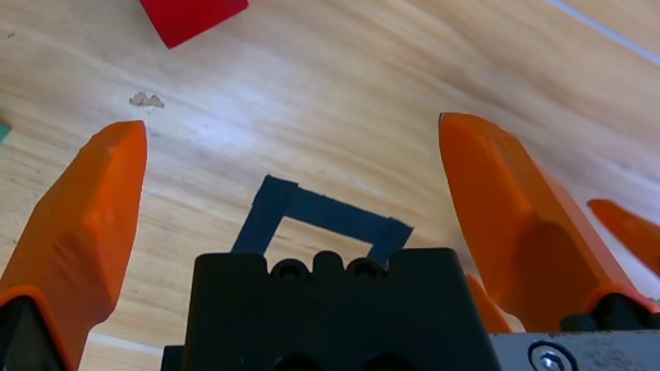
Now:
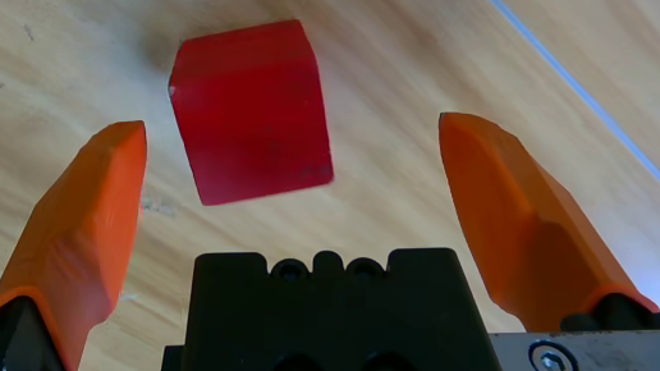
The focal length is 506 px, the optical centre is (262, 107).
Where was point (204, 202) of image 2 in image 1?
[168, 44]
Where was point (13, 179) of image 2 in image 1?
[38, 109]
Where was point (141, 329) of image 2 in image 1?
[168, 219]
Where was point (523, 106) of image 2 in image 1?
out of view
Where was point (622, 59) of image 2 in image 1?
out of view
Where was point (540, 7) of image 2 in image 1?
out of view
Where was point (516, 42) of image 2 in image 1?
out of view
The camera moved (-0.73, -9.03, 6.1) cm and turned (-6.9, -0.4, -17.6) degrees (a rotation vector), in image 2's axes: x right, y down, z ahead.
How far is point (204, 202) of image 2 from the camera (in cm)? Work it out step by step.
In image 1: (168, 44)
Lens distortion: small
Corrected for the turn = (168, 44) rotated by (6.9, 0.4, 17.6) degrees = (203, -44)
Shift in y = -44 - 202 = -246 px
Pixels from centre = -44 - 107 = -151 px
Depth = (focal length * move down - pixels from centre * move ahead) / shift = (506 * (-9.03) - (-151) * 6.1) / (-246) = (-4569.18 - (-921.1)) / (-246) = -3648.08 / (-246) = 14.8 cm
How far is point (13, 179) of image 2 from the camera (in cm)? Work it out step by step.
In image 1: (38, 109)
Lens distortion: small
Corrected for the turn = (38, 109) rotated by (6.9, 0.4, 17.6) degrees = (58, -20)
Shift in y = -20 - 179 = -199 px
Pixels from centre = -20 - 107 = -127 px
Depth = (focal length * move down - pixels from centre * move ahead) / shift = (506 * (-9.03) - (-127) * 6.1) / (-199) = (-4569.18 - (-774.7)) / (-199) = -3794.48 / (-199) = 19.1 cm
